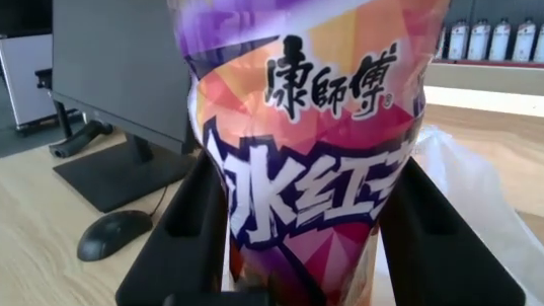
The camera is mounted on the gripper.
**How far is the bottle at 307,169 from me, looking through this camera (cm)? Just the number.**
6.9

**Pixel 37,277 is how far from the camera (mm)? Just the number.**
369

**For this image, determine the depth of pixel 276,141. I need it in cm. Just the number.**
6.6

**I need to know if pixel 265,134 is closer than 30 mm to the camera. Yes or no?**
no

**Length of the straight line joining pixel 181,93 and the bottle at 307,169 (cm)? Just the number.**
33.9

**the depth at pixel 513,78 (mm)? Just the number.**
346

